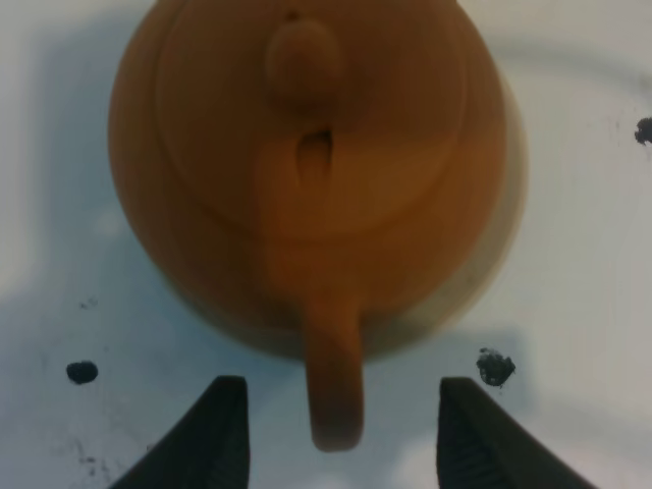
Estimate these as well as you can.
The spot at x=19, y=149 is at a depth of 188 millimetres.
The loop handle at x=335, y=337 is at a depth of 114 millimetres.
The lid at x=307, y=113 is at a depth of 110 millimetres.
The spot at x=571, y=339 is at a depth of 174 millimetres.
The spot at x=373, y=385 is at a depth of 174 millimetres.
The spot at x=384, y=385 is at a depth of 174 millimetres.
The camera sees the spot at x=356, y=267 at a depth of 115 millimetres.
